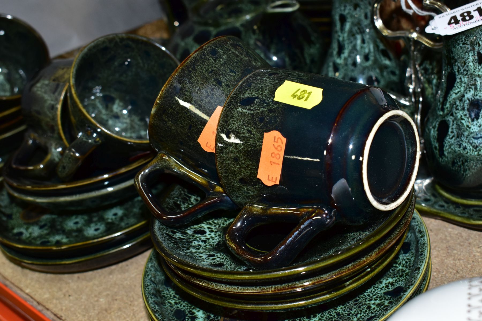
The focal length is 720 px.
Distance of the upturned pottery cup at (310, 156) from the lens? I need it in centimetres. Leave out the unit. 30.3
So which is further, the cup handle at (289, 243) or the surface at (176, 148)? surface at (176, 148)
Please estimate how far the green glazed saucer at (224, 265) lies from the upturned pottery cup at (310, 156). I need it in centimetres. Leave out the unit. 6.7
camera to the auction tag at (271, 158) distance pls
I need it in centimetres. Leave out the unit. 31.3
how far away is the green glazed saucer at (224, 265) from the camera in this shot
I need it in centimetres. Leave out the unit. 32.9
